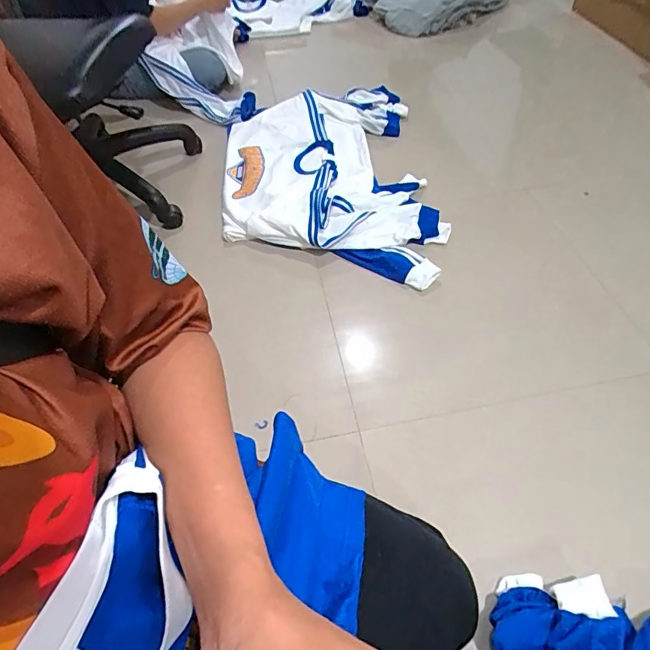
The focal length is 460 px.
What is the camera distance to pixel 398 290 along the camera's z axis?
3.553 feet

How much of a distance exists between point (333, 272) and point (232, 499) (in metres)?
0.88

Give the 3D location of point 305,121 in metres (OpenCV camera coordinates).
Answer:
(-0.062, -0.634, 1.443)

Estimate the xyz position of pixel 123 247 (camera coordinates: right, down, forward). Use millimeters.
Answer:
(-146, -56, 336)

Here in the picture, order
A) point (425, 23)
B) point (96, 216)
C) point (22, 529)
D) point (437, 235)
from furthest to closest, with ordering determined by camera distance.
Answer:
point (425, 23), point (437, 235), point (96, 216), point (22, 529)

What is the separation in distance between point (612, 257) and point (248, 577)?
1219mm

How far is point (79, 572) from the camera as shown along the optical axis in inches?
10.32

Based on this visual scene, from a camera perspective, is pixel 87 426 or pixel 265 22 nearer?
pixel 87 426

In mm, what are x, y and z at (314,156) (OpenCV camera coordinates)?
(-31, -484, 1327)

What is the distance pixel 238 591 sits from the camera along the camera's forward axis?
0.864ft

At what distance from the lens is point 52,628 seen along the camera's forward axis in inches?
9.66

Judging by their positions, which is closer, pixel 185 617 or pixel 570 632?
pixel 185 617

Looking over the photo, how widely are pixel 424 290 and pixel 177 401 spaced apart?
77.1cm

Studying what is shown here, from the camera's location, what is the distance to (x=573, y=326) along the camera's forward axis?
108.0 cm

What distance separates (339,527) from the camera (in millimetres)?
490

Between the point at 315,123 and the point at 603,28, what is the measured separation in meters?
1.17

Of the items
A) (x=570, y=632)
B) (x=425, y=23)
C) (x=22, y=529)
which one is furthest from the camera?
(x=425, y=23)

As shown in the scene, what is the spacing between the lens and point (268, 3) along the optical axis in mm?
2438

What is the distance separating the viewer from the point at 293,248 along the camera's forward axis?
1146 millimetres

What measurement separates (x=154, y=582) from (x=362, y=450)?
1.768ft

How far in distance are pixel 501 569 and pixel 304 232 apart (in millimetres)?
793

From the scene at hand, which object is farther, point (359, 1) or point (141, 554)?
point (359, 1)

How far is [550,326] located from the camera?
110.7 cm
